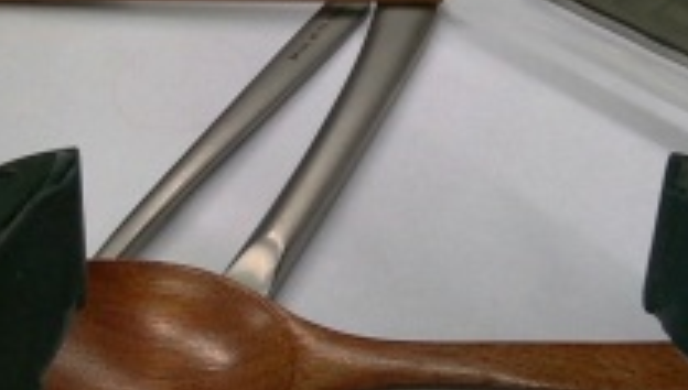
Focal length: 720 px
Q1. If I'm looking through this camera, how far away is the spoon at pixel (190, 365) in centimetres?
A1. 12.7cm

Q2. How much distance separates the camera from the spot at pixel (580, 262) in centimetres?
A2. 15.8cm

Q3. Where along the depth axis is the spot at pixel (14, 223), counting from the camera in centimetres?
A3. 7.4cm

